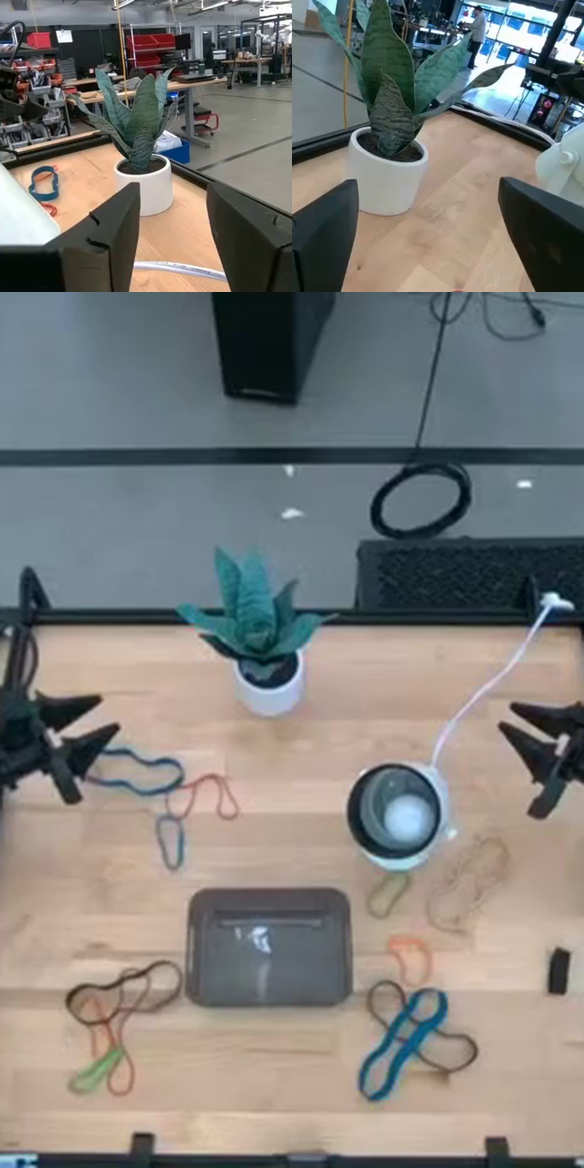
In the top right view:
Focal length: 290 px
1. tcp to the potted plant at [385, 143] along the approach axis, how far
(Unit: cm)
20.0cm
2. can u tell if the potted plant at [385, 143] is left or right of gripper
left
